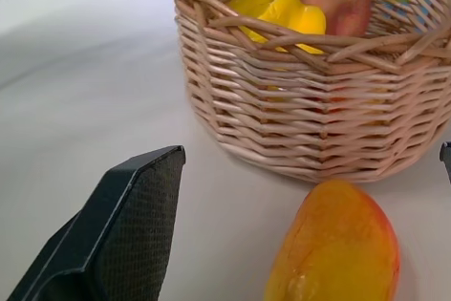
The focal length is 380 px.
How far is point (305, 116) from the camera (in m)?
0.18
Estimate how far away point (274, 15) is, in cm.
24.0
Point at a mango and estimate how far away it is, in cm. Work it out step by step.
Position in the image: (330, 289)
Opposite edges: (272, 268), (392, 298)
Size in the image = √((392 - 272)² + (298 - 268)²) = 124 px
Actual size ≈ 4.9 cm
Distance = focal length × actual size / size in the image = 380 × 4.9 / 124 = 15.0 cm
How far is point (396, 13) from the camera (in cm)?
30.2
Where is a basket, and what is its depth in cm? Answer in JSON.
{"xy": [354, 112], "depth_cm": 17.7}
